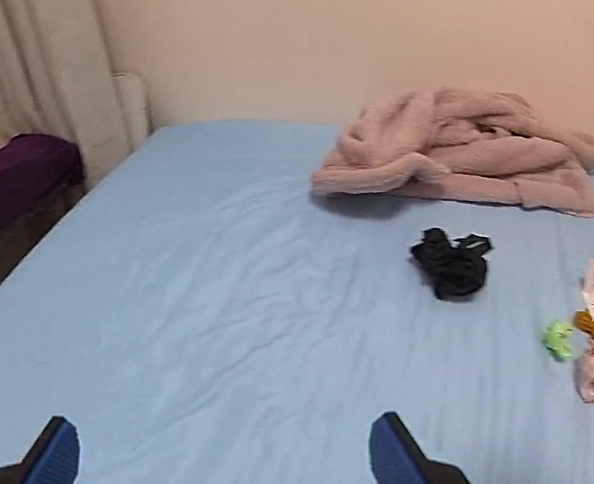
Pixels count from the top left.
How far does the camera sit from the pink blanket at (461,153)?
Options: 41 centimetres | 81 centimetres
81 centimetres
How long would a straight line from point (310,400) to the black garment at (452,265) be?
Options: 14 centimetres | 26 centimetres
26 centimetres
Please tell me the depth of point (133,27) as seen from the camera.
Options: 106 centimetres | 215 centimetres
106 centimetres
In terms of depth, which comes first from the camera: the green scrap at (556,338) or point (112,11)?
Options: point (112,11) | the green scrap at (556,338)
the green scrap at (556,338)
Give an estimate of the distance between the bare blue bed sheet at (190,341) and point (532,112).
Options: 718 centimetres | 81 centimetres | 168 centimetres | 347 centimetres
81 centimetres
